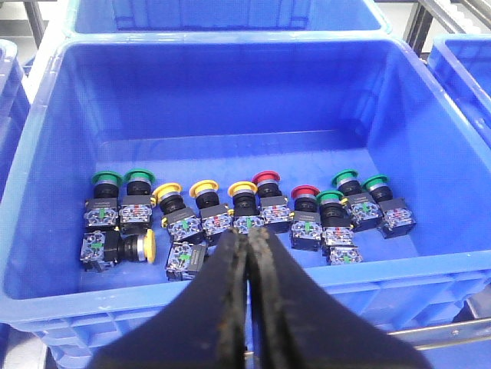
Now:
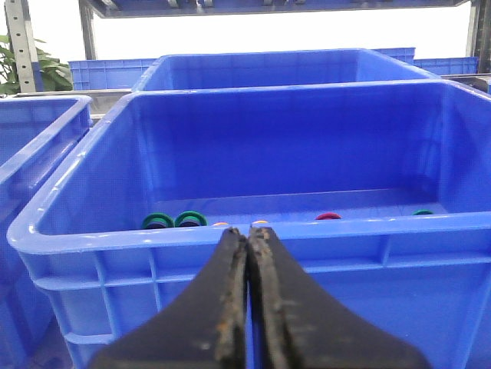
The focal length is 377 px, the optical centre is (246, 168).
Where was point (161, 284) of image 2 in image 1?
[120, 321]
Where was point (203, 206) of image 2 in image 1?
[150, 148]
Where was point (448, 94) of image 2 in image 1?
[393, 53]
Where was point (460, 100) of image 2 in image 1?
[402, 66]
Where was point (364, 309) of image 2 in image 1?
hidden
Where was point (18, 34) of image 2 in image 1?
out of view
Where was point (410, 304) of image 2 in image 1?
hidden
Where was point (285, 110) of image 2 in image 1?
[233, 62]
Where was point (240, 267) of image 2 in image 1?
on the gripper
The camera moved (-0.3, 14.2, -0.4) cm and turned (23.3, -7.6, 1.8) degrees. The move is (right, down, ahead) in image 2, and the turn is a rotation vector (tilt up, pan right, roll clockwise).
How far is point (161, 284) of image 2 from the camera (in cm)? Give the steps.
Same point in image 1: (120, 321)
Lens distortion: small
Corrected for the turn = (120, 321) rotated by (-23.3, 7.6, -1.8) degrees = (153, 542)
Parallax in y = 542 - 284 = 258 px
Pixels from centre = 542 - 168 = 374 px
Depth = (focal length * move down - pixels from centre * move ahead) / parallax = (377 * 14.2 - 374 * (-0.4)) / 258 = (5353.4 - (-149.6)) / 258 = 5503 / 258 = 21.3 cm
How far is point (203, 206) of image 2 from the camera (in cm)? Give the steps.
Same point in image 1: (150, 148)
Lens distortion: small
Corrected for the turn = (150, 148) rotated by (-23.3, 7.6, -1.8) degrees = (200, 308)
Parallax in y = 308 - 206 = 102 px
Pixels from centre = 308 - 168 = 140 px
Depth = (focal length * move down - pixels from centre * move ahead) / parallax = (377 * 14.2 - 140 * (-0.4)) / 102 = (5353.4 - (-56)) / 102 = 5409.4 / 102 = 53.0 cm
